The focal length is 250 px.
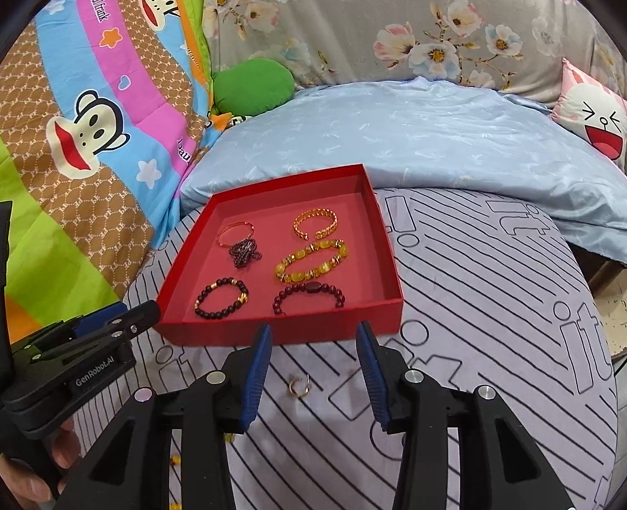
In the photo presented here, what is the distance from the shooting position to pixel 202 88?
0.618 m

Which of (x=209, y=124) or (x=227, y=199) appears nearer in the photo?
(x=227, y=199)

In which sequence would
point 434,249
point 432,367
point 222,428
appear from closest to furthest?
point 222,428 < point 432,367 < point 434,249

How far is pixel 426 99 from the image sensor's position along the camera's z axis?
647 millimetres

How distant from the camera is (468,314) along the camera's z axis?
0.195m

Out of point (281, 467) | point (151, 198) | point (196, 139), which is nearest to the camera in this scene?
point (281, 467)

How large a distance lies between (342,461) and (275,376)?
0.093 meters

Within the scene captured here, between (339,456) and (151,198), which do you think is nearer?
(339,456)

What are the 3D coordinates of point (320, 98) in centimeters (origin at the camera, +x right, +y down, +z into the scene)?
(2.6, -58.2, 81.0)

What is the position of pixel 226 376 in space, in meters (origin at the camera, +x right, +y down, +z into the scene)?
(-0.030, 0.041, 0.074)

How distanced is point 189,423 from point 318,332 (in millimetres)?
152

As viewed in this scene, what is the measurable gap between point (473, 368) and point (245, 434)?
0.196 m

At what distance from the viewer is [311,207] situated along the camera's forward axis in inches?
14.46

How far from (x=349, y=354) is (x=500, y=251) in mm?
212

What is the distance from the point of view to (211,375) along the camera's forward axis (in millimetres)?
74

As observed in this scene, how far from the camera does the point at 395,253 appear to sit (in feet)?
0.877

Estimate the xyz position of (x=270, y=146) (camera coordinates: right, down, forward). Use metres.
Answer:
(-0.093, -0.236, 0.506)

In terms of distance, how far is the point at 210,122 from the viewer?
0.669 m

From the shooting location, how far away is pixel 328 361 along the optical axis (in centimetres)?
19.8

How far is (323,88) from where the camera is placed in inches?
35.87

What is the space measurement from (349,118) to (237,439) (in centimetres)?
65.4

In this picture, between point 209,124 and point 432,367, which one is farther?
point 209,124

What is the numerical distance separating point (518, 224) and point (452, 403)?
316mm
